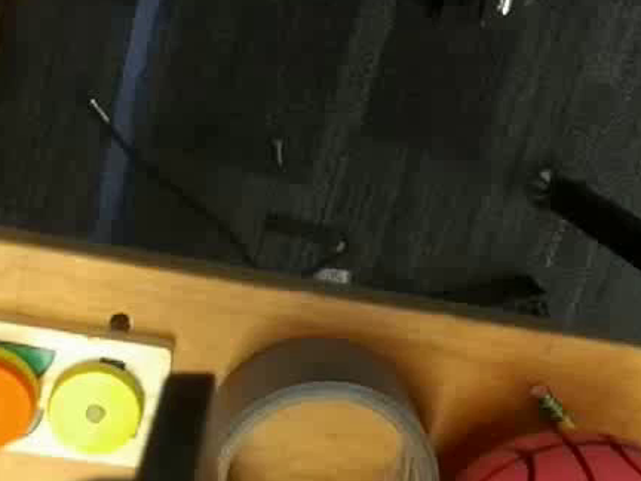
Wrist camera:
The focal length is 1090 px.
What distance separates the point at column 518, row 281 from the camera in m? Use a full sentence. Answer: The estimated depth of the point at column 518, row 281 from the camera is 1.40 meters.
From the camera's point of view, is the point at column 214, row 189 or the point at column 11, row 251 farther away? Use a full sentence. Answer: Of the point at column 11, row 251 and the point at column 214, row 189, the one farther from the camera is the point at column 214, row 189.
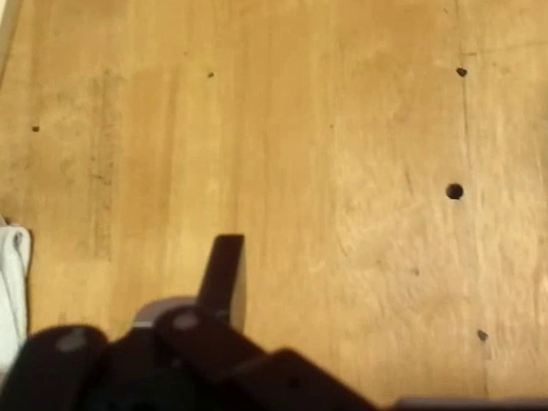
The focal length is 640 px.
What distance separates the point at column 106, row 133 from the camera in m? Use a full sentence. Answer: The estimated depth of the point at column 106, row 133 from the camera is 0.45 meters.
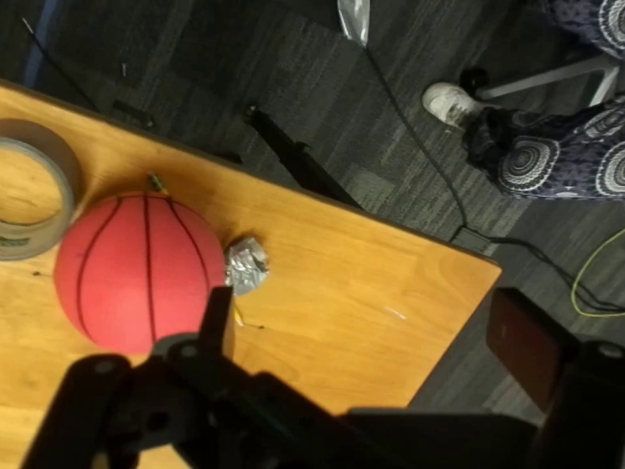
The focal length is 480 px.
What distance separates the point at column 370, row 313 from the camera in m? Use a full sentence. Answer: The estimated depth of the point at column 370, row 313 from the camera is 0.51 meters.
